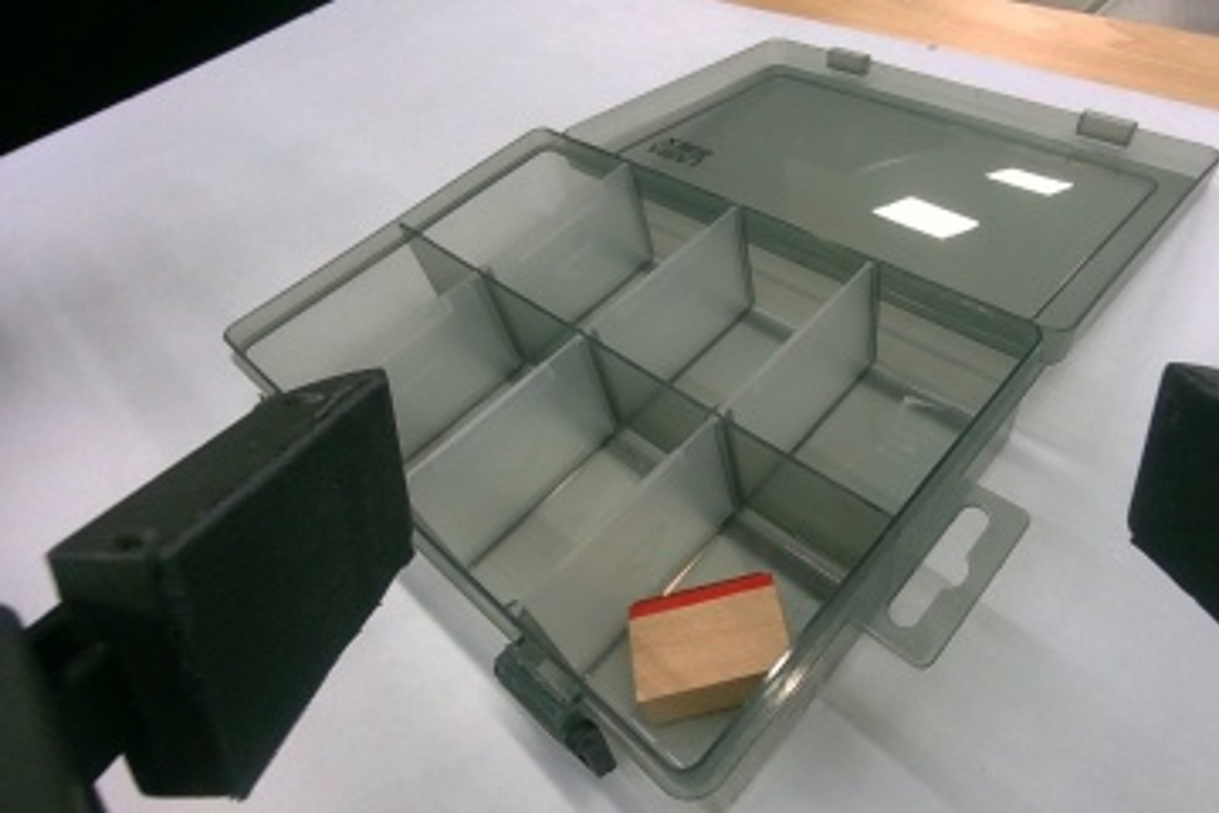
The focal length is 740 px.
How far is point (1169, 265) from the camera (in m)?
0.239
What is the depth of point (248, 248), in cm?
32.4
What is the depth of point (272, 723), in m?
0.059
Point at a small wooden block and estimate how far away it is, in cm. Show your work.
Location: (709, 648)
Endpoints: (630, 666), (786, 631)
Size in the image = √((786 - 630)² + (666 - 631)²) = 160 px
Real size ≈ 3.5 cm
Depth = focal length × real size / size in the image = 740 × 3.5 / 160 = 16.2 cm
